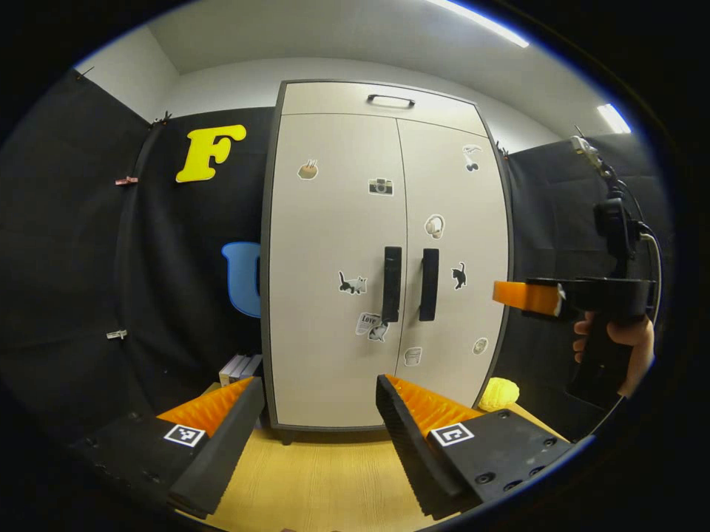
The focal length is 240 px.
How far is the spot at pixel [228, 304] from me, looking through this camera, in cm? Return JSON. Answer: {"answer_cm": 77.6}
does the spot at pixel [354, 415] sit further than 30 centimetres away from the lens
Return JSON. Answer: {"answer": true}
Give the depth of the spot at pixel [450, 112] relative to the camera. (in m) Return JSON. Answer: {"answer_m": 0.447}
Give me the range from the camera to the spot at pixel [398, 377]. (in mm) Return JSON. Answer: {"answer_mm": 445}
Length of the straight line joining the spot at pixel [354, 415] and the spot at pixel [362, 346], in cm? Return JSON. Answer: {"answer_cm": 21.7}
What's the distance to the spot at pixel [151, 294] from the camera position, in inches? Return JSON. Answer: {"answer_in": 26.8}
